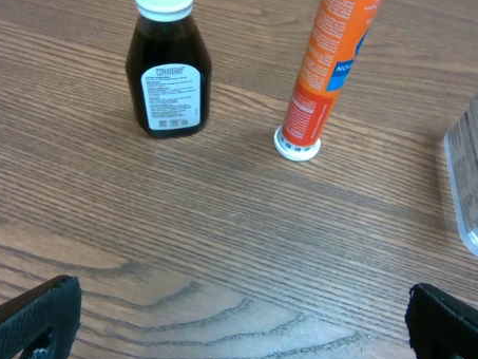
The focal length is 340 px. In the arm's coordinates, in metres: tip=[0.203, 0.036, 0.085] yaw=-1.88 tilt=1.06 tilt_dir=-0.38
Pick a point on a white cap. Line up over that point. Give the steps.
White cap: pixel (165, 0)
Where the gripper would land: (217, 347)
Offset right in the image ≈ -0.038 m
Offset up in the image ≈ 0.139 m
Image right, in the arm's axes = (cos(yaw), sin(yaw)) = (cos(-1.88), sin(-1.88)) = (-0.304, -0.953)
Image up, in the arm's axes = (-sin(yaw), cos(yaw)) = (0.953, -0.304)
Move = offset right × image right + offset up × image up = -0.038 × (-0.304, -0.953) + 0.139 × (0.953, -0.304) = (0.144, -0.006) m
New position = tip + move = (0.203, 0.036) + (0.144, -0.006) = (0.347, 0.030) m
Distance to move = √(0.144² + (-0.006)²) = 0.144 m
Lined up before the move (within 0.02 m)? 0.144 ≥ 0.02, so no
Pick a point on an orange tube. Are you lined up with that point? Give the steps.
Orange tube: pixel (350, 0)
Where the gripper would land: (217, 347)
Offset right in the image ≈ 0.046 m
Offset up in the image ≈ 0.125 m
Image right, in the arm's axes = (cos(yaw), sin(yaw)) = (cos(-1.88), sin(-1.88)) = (-0.304, -0.953)
Image up, in the arm's axes = (-sin(yaw), cos(yaw)) = (0.953, -0.304)
Move = offset right × image right + offset up × image up = 0.046 × (-0.304, -0.953) + 0.125 × (0.953, -0.304) = (0.105, -0.082) m
New position = tip + move = (0.203, 0.036) + (0.105, -0.082) = (0.308, -0.046) m
Distance to move = √(0.105² + (-0.082)²) = 0.133 m
Lined up (within 0.02 m)? 0.133 ≥ 0.02, so no
